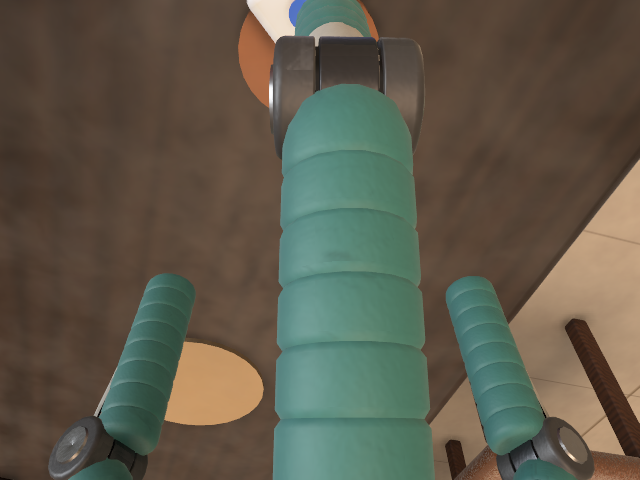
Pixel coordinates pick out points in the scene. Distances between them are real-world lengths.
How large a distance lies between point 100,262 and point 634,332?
5.516ft

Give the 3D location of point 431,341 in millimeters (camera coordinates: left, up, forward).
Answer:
(-87, -80, 409)

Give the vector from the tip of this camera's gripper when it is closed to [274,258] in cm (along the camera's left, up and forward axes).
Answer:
(3.2, -1.4, 21.9)

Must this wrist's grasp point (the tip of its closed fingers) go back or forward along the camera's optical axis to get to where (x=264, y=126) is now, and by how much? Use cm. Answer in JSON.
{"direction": "forward", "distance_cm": 15.6}

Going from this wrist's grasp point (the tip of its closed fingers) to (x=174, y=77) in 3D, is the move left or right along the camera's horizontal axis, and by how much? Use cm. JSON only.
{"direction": "left", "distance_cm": 7.6}

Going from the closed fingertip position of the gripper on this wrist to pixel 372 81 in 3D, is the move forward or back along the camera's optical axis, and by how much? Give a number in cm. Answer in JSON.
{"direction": "back", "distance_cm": 7.7}

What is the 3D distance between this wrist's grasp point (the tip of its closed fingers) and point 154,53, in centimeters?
17.9

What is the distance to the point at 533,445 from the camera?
0.113 metres

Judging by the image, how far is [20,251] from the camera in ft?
1.126

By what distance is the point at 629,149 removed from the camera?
0.981 ft

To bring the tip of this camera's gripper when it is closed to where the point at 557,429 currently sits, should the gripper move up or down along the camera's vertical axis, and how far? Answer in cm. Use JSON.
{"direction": "down", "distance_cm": 4.3}

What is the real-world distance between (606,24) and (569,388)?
1.787m

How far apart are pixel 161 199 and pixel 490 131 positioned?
19.7 cm

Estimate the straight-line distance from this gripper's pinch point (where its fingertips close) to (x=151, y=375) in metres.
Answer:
0.053

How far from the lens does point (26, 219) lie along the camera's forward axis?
32.6 cm

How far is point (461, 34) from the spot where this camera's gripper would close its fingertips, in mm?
174

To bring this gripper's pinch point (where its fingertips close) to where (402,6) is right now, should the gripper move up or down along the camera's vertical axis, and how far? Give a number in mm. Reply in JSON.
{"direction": "up", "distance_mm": 109}

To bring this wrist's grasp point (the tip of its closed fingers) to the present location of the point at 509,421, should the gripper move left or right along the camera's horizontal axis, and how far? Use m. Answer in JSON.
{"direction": "right", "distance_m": 0.040}

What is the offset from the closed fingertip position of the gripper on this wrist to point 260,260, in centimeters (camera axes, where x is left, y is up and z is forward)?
(4.1, -1.5, 22.0)

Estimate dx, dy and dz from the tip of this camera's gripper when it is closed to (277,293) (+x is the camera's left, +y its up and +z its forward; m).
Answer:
(0.031, -0.040, 0.241)
